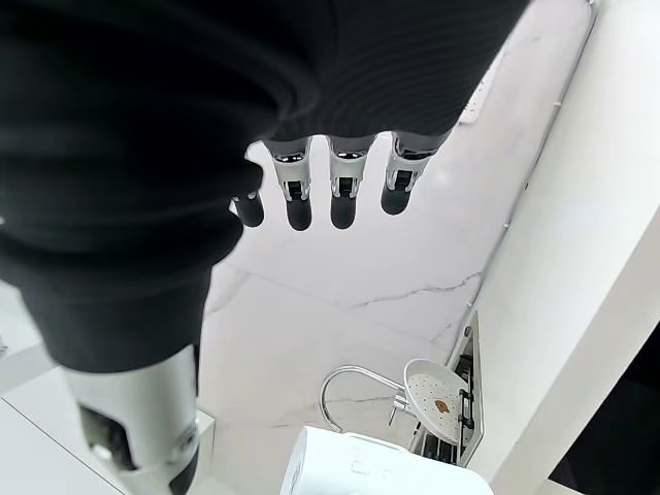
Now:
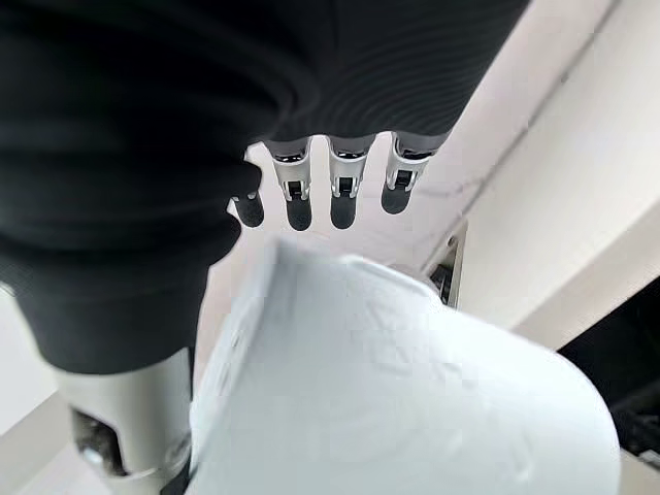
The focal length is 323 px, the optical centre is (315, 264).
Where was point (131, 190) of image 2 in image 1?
on the gripper
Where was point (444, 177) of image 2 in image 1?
[446, 272]
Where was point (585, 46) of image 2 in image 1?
[536, 154]
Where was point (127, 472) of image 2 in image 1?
on the gripper
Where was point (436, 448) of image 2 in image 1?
out of view
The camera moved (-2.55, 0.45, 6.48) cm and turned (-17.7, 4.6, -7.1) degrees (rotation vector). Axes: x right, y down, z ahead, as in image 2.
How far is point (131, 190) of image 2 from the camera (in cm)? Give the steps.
In image 1: it moves with the camera, so can't triangulate
Depth ≈ 4.7 cm
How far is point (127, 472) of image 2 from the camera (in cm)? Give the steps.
In image 1: it moves with the camera, so can't triangulate
Depth ≈ 7.2 cm
